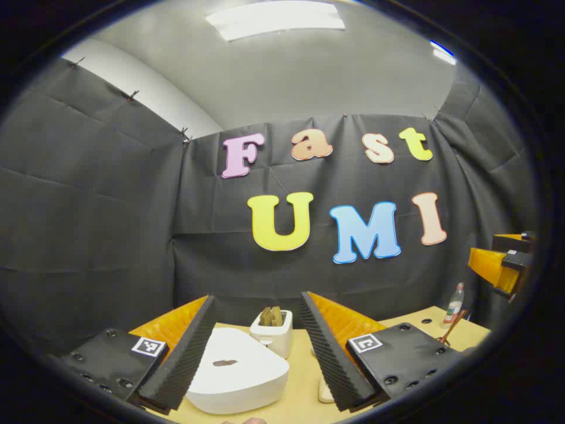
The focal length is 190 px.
**Question:** How far from the camera would you say the surface at [195, 156] is? Tell me briefly.
**Answer:** Around 126.7 cm.

**Question:** Would the white chopstick holder at pixel [272, 333] be more than 100 cm from the camera in this shot?
**Answer:** No.

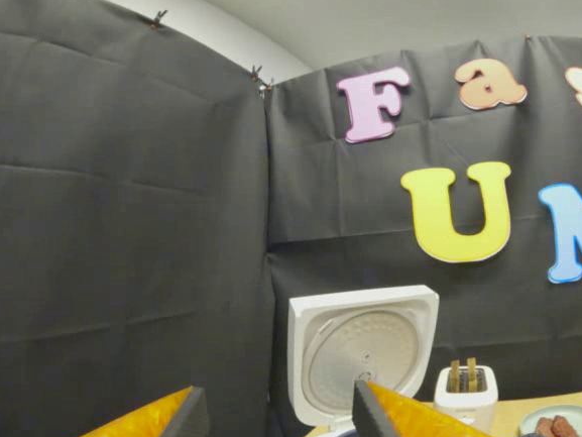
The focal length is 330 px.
**Question:** How far from the camera would you say the surface at [372, 162] is? Tell me briefly.
**Answer:** Around 110.4 cm.

**Question:** Would the surface at [443, 154] be more than 50 cm from the camera in this shot?
**Answer:** Yes.

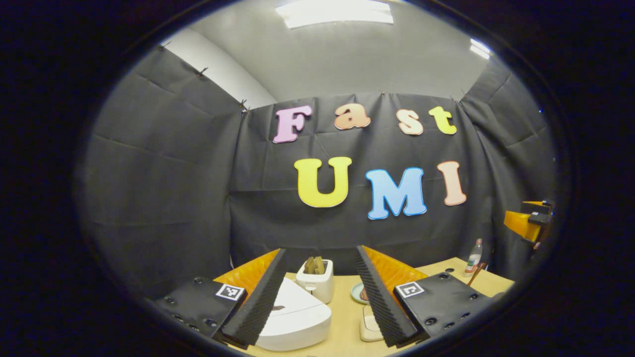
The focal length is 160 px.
**Question:** How far from the camera would you say the surface at [210, 82] is? Tell me briefly.
**Answer:** Around 78.5 cm.

**Question:** Would the surface at [350, 84] be more than 100 cm from the camera in this shot?
**Answer:** Yes.

